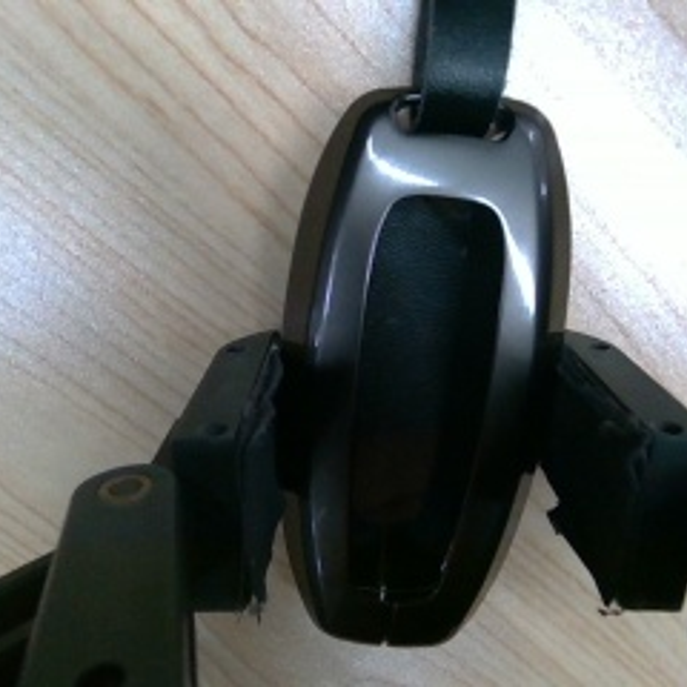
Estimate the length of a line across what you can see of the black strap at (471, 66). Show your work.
Physical size ≈ 1.1 cm
Opposite edges: (417, 62), (506, 70)
Apparent size = √((506 - 417)² + (70 - 62)²) = 89 px
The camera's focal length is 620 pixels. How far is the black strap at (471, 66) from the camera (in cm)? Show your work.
Distance from the camera = focal length · physical size / apparent size = 620 · 1.1 / 89 = 7.7 cm
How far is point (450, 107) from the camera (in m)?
0.074
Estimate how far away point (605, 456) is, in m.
0.072
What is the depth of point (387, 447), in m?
0.081
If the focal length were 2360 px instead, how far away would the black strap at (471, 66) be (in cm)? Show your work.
Distance from the camera = focal length · physical size / apparent size = 2360 · 1.1 / 89 = 29.2 cm
